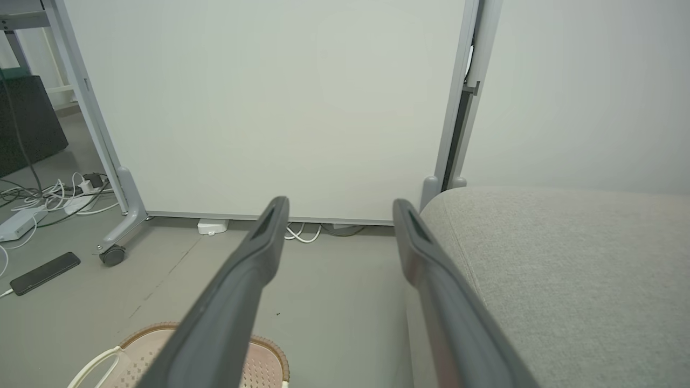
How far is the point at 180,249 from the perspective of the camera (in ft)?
2.72

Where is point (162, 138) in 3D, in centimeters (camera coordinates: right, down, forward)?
(-51.6, -15.8, 74.8)

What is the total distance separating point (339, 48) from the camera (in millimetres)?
608

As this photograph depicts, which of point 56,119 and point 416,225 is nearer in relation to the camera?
point 416,225

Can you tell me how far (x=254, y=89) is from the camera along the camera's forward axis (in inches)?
26.20

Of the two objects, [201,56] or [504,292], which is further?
[201,56]

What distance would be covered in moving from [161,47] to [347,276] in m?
0.76

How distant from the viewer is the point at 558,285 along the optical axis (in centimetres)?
25.9

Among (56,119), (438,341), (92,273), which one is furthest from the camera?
(56,119)

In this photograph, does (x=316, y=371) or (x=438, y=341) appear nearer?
(x=438, y=341)

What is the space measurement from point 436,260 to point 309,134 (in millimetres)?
677

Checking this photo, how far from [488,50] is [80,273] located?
4.081 feet

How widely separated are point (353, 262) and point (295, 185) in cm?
29.0

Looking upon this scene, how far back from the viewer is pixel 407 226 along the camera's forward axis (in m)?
0.09

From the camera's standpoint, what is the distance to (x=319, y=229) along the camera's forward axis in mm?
897

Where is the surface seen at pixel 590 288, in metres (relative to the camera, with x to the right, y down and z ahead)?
(0.250, 0.096, 0.250)

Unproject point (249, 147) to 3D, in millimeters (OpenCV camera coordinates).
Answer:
(-262, -127, 745)

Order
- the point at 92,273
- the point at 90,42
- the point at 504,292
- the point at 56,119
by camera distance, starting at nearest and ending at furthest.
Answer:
the point at 504,292 → the point at 90,42 → the point at 92,273 → the point at 56,119

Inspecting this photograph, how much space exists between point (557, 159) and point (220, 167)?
95.2 cm

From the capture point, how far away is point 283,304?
657 mm

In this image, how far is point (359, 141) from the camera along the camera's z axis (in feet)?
2.35

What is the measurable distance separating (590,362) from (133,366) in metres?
0.61

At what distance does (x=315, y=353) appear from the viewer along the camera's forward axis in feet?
1.81
